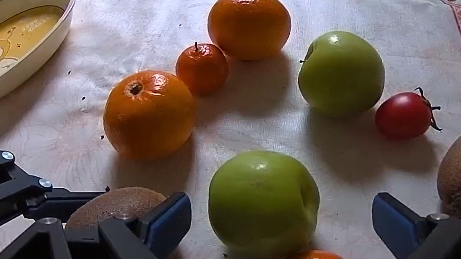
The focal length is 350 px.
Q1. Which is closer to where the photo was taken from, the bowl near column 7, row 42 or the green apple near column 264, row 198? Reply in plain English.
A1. Between the bowl near column 7, row 42 and the green apple near column 264, row 198, the one closer to the camera is the green apple.

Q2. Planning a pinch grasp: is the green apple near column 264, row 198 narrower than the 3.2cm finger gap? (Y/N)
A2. N

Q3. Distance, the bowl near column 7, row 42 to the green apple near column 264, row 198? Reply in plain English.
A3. The estimated distance from the green apple near column 264, row 198 to the bowl near column 7, row 42 is 357mm.

